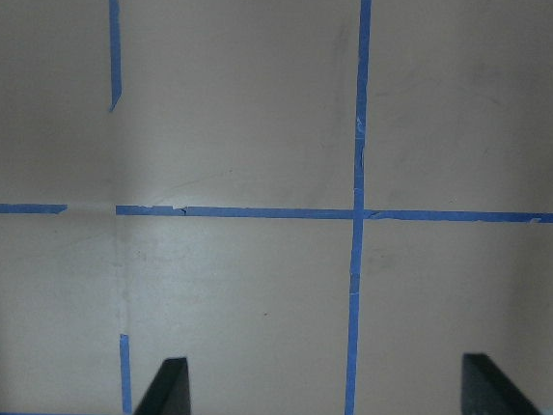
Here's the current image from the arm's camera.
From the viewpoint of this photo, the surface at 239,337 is 48 cm away.
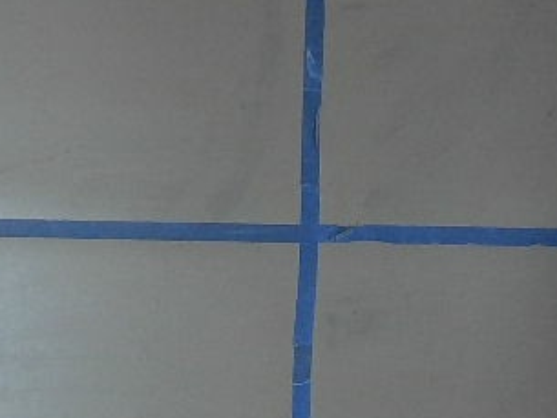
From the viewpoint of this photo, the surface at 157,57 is 44 cm away.
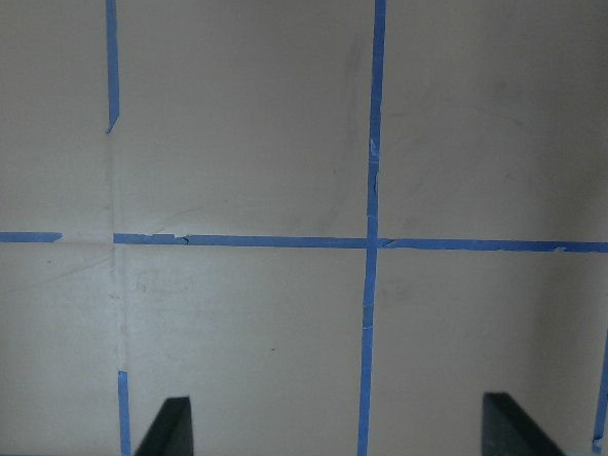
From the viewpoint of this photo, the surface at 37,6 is 43 cm away.
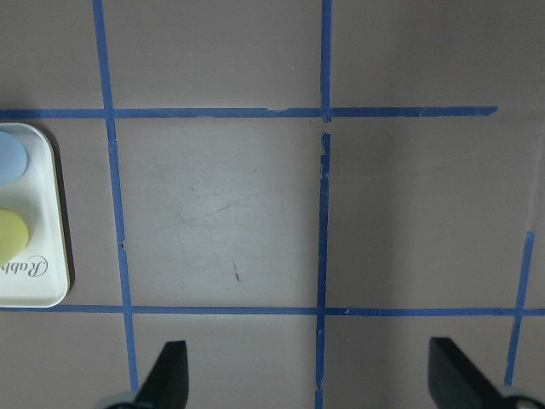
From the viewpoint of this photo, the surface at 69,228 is 47 cm away.
